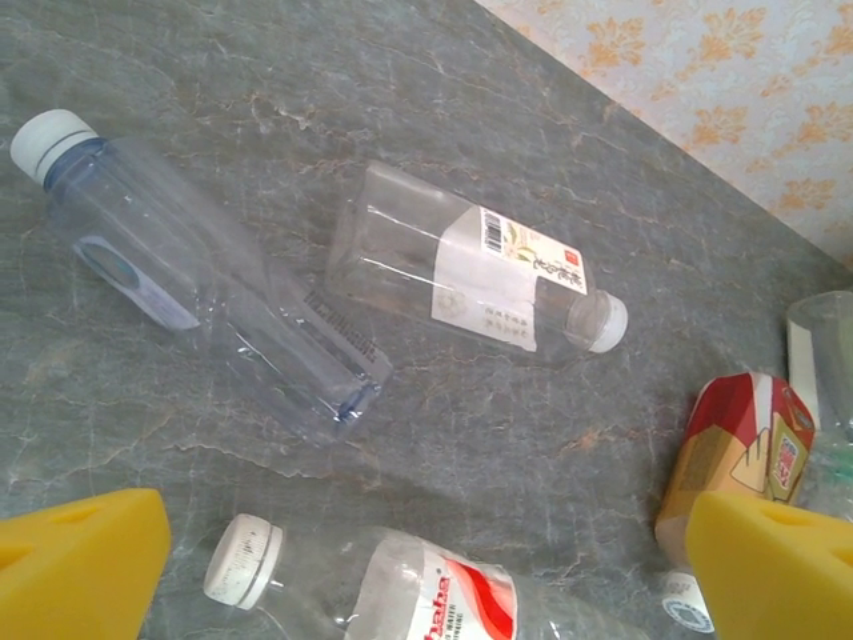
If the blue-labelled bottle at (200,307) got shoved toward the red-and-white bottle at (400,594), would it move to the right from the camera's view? yes
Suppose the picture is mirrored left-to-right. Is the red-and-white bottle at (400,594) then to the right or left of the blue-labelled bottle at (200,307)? left
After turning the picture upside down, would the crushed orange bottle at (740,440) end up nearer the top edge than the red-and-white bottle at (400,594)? no
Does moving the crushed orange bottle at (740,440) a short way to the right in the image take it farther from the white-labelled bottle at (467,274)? yes
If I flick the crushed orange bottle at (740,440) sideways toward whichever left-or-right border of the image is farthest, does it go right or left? left
